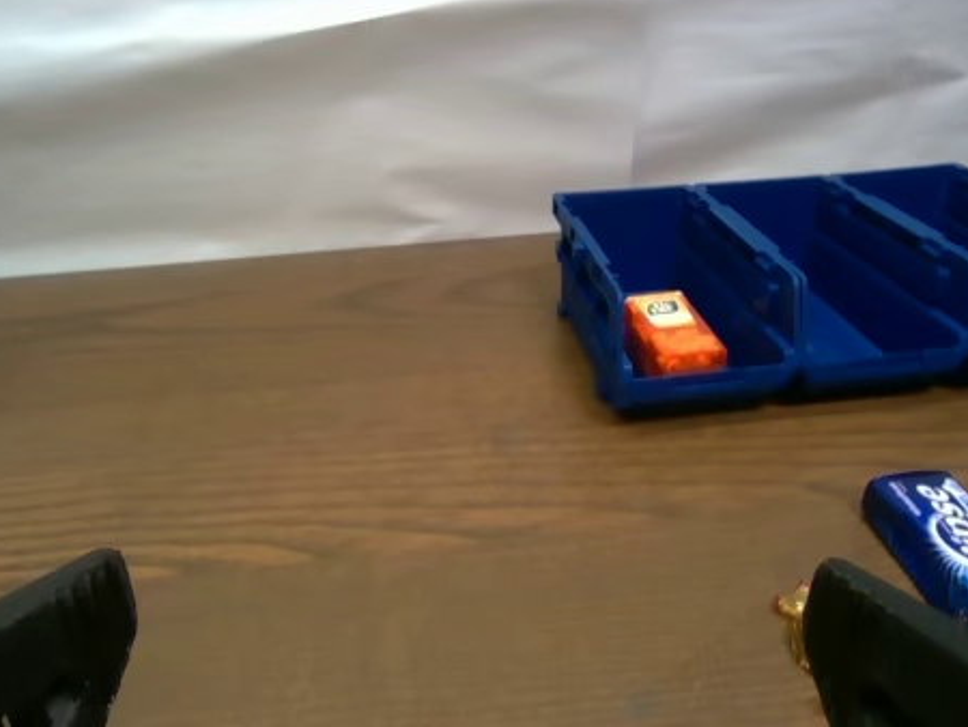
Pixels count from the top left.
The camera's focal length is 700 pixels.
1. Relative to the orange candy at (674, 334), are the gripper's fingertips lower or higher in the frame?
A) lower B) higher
A
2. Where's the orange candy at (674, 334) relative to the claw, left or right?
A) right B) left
A
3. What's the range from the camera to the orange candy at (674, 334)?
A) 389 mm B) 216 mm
A
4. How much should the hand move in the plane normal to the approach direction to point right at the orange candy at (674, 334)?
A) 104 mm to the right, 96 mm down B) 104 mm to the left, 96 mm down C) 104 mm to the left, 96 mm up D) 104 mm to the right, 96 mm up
A
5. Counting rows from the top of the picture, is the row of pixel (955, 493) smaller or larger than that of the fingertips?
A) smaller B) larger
A
